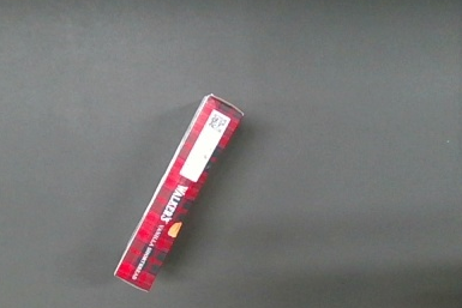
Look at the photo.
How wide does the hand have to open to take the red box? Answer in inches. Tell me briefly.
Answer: From the image, the width of the red box is estimated at 1.6 inches.
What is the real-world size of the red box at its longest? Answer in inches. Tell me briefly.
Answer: Lengthwise, the red box comes in at around 8.5 inches.
